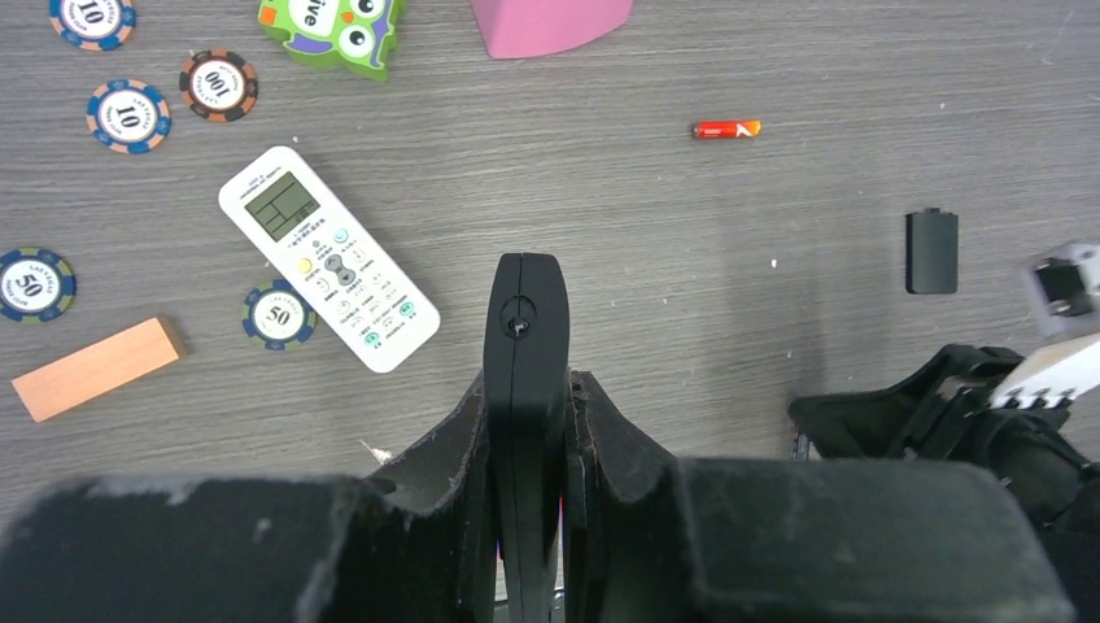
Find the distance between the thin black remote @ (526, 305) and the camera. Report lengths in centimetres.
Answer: 9.4
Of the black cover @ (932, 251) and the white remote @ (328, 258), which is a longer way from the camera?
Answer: black cover
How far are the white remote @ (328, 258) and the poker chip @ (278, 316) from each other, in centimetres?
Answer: 4.8
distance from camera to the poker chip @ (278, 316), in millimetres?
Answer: 314
